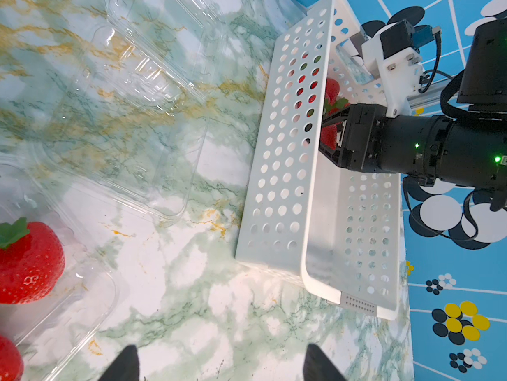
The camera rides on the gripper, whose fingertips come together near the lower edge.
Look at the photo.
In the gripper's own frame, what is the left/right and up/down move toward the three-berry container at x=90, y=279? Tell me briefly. Move the gripper 8.5 centimetres left and 3.8 centimetres down.
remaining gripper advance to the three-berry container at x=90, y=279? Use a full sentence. Along the tool axis, the three-berry container at x=90, y=279 sits beyond the tool tip by 8.2 centimetres.
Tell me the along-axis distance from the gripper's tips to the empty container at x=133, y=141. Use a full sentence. The gripper's remaining advance to be level with the empty container at x=133, y=141 is 14.9 centimetres.
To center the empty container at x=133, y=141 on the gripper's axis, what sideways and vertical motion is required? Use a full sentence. Centering the claw on the empty container at x=133, y=141 means moving it 6.4 centimetres left and 3.1 centimetres up.
